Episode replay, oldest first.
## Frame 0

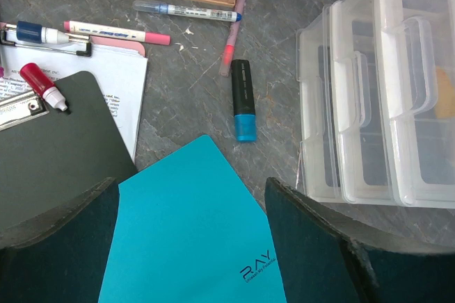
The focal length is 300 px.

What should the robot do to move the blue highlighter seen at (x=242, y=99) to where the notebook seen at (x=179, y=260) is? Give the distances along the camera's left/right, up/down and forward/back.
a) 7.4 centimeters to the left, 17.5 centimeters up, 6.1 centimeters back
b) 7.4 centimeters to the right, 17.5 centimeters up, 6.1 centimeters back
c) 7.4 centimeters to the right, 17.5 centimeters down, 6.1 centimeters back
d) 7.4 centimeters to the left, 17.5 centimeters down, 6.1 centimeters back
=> d
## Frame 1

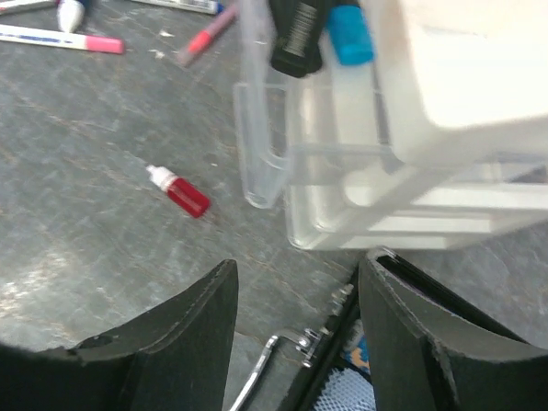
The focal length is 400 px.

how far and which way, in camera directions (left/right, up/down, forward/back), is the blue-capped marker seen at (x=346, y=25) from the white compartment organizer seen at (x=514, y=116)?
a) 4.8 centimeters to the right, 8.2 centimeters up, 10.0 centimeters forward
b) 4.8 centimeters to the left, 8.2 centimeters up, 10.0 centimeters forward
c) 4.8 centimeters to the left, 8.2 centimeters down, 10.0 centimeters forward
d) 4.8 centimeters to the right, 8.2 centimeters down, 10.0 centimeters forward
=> b
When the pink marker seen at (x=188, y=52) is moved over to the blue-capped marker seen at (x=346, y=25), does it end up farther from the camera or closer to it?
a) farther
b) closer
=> b
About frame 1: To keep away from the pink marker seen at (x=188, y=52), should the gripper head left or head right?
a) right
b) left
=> a
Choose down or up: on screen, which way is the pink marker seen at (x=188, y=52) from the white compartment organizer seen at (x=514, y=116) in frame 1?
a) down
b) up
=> b
